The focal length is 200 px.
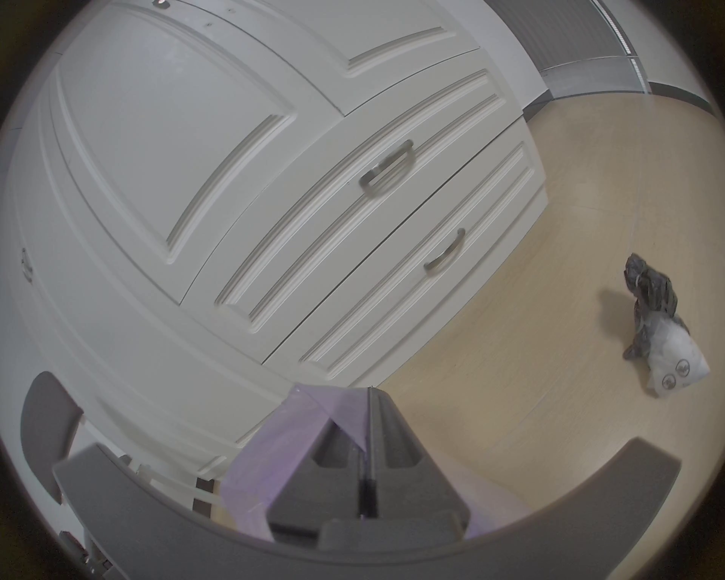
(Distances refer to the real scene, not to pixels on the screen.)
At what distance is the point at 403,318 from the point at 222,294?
1.076 feet

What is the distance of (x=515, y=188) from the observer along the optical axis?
13.51 inches

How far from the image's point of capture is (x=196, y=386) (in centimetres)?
31.3

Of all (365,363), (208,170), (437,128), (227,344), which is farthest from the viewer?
(365,363)

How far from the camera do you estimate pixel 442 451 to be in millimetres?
260

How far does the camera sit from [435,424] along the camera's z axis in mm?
305

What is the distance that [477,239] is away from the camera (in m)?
0.36

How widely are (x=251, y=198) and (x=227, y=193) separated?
3.7 cm

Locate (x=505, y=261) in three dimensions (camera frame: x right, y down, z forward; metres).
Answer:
(0.359, -0.075, 0.422)

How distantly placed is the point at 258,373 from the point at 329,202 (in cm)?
34.0

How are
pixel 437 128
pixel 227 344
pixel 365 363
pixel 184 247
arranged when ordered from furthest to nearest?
pixel 365 363 > pixel 227 344 > pixel 437 128 > pixel 184 247

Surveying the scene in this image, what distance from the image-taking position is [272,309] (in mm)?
304

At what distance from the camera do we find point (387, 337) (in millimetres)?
387

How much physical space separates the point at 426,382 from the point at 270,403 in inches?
13.67

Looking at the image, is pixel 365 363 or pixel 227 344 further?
pixel 365 363

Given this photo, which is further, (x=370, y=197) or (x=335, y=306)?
(x=335, y=306)

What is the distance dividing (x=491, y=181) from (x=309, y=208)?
0.36m

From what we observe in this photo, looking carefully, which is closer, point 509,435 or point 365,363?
point 509,435

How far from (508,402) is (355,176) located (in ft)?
1.40

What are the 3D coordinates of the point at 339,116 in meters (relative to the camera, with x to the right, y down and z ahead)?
(-0.033, -0.252, 0.223)

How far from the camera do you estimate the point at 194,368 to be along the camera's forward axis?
299mm

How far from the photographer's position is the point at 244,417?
37.6 centimetres

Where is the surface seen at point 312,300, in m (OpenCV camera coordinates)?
(-0.082, 0.016, 0.316)
